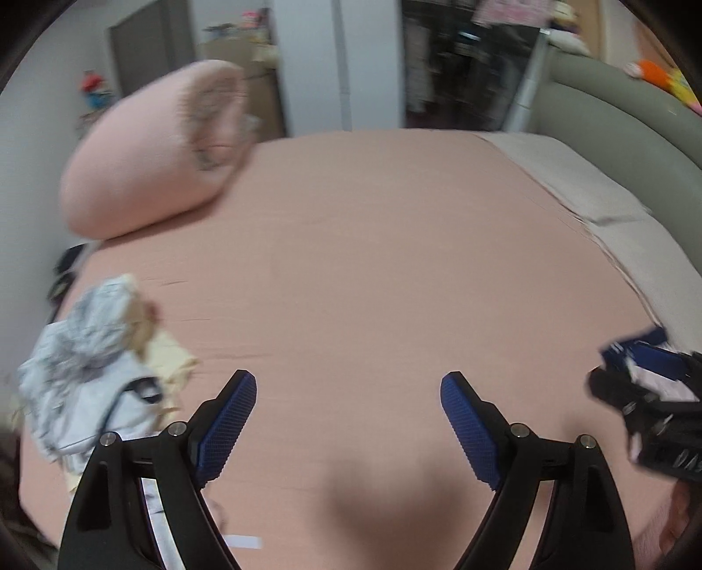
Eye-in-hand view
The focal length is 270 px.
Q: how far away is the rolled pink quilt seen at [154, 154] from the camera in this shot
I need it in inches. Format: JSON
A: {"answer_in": 17.7}
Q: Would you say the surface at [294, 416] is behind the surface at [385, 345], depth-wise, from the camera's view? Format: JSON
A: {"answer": false}
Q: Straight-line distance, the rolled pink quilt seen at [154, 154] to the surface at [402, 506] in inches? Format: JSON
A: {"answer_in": 31.7}
